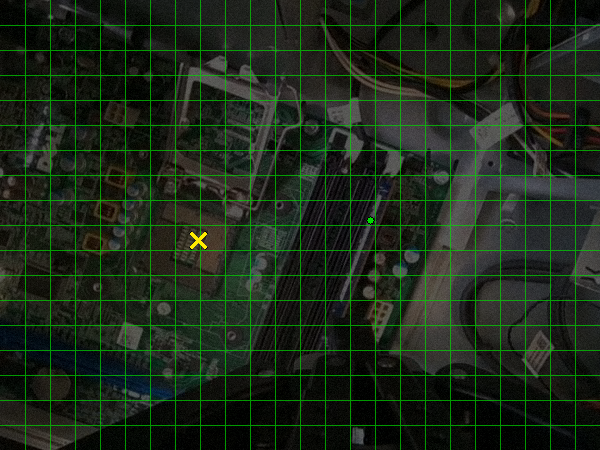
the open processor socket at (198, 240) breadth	1.6 inches.
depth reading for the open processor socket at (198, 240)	8.7 inches.
